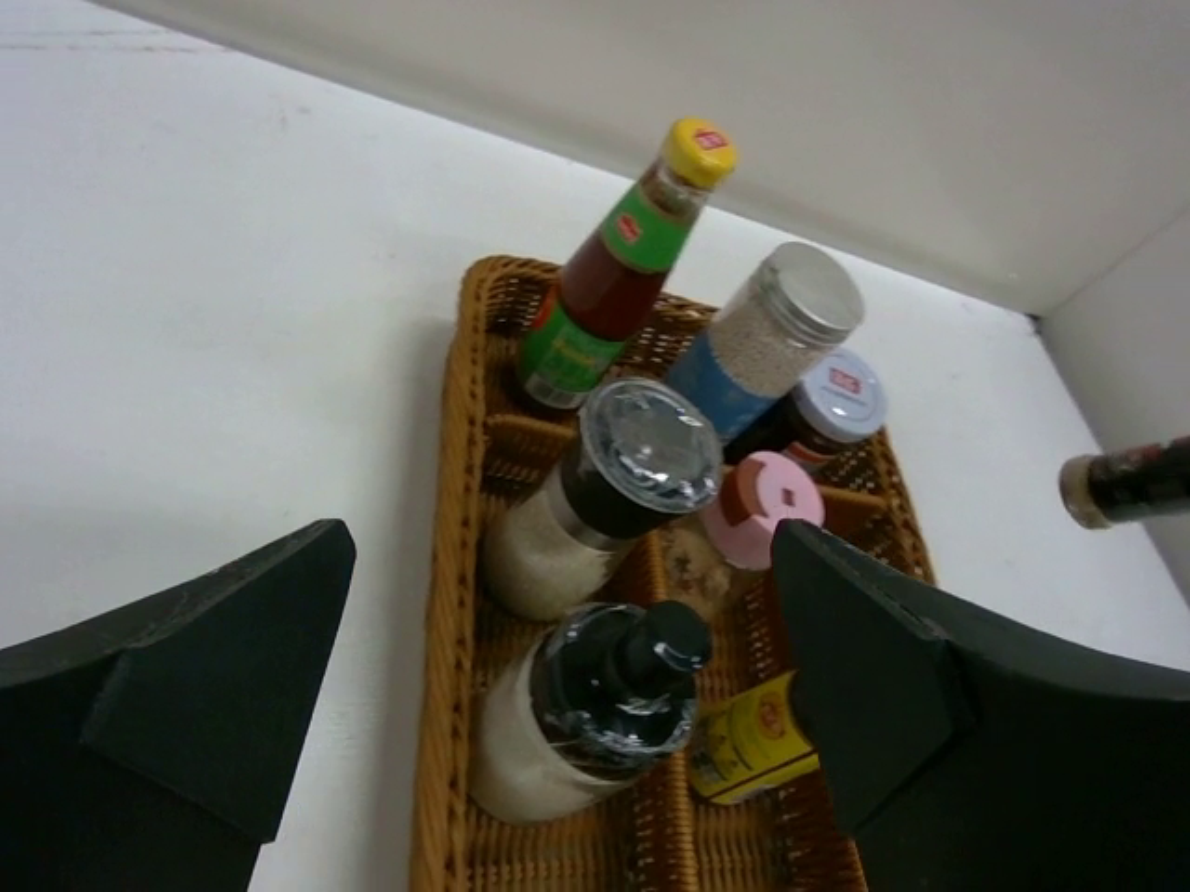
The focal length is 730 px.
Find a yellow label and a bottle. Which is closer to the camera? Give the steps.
Yellow label: pixel (750, 747), depth ~ 30.5 cm
Bottle: pixel (605, 292), depth ~ 36.0 cm
Comparison: 30.5 < 36.0
Answer: yellow label
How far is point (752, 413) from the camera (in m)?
0.410
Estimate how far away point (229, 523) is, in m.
0.341
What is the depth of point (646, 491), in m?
0.271
